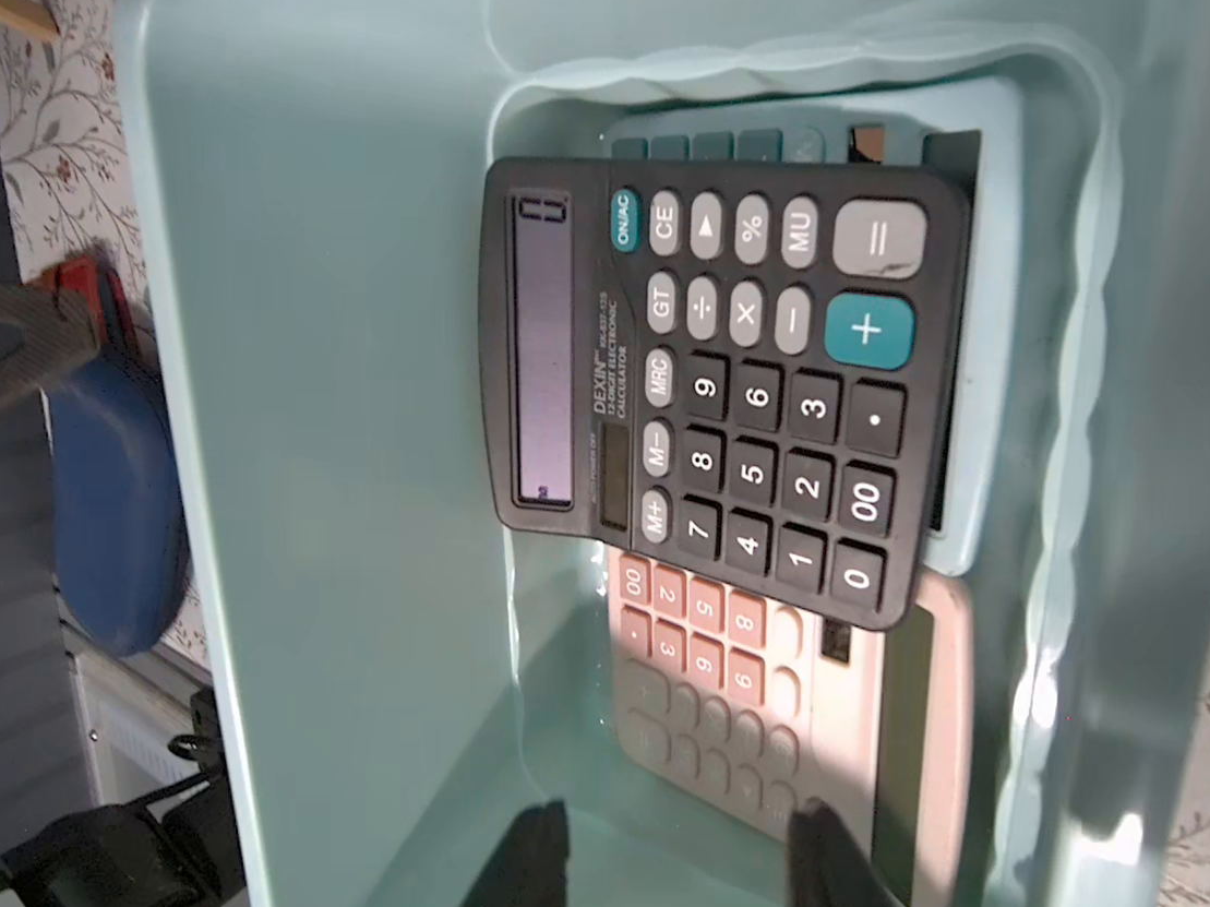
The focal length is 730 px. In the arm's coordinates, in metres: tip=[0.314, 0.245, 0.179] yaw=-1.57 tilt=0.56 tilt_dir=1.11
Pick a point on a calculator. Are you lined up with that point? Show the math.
Calculator: at (718, 311)
Going straight down, the gripper lands at: (907, 535)
Gap right in the picture ≈ -0.057 m
Gap up in the picture ≈ 0.054 m
Picture right, in the arm's axes = (cos(yaw), sin(yaw)) = (cos(-1.57), sin(-1.57)) = (0.001, -1.000)
Picture up, in the arm's axes = (-sin(yaw), cos(yaw)) = (1.000, 0.001)
Move = gap right × picture right + gap up × picture up = -0.057 × (0.001, -1.000) + 0.054 × (1.000, 0.001) = (0.054, 0.057) m
New position = tip + move = (0.314, 0.245) + (0.054, 0.057) = (0.368, 0.302) m
Length of the move = √(0.054² + 0.057²) = 0.079 m
Lined up (within 0.02 m)? 0.079 ≥ 0.02, so no
